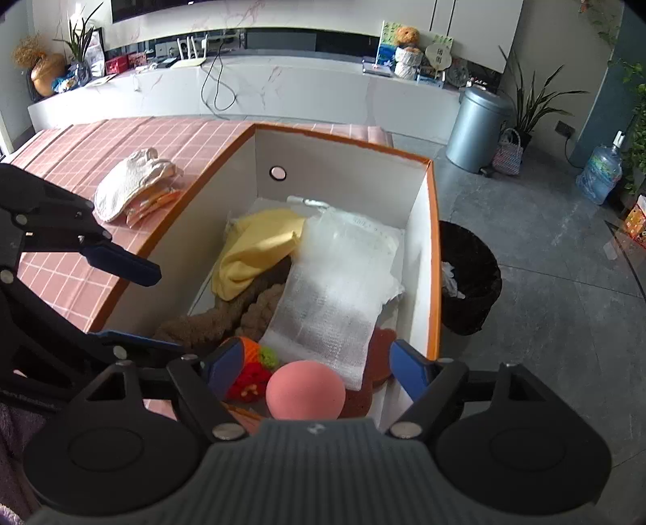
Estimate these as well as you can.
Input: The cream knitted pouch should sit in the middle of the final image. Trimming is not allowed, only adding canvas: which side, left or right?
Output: left
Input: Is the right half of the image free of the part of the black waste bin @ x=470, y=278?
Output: no
